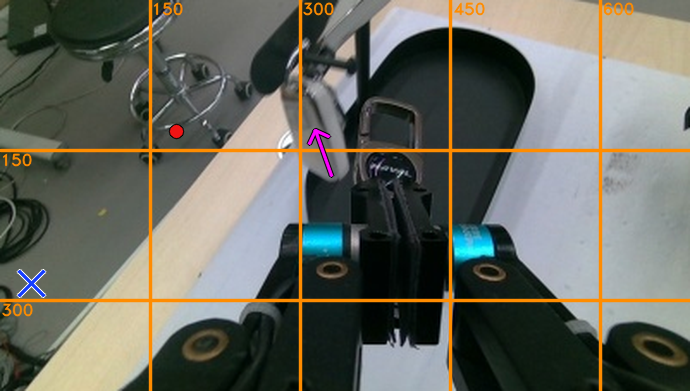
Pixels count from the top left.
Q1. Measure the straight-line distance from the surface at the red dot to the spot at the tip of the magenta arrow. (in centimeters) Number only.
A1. 121.9

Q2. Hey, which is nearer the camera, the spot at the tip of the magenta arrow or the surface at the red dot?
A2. spot at the tip of the magenta arrow

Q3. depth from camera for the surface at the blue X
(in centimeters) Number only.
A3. 107.8

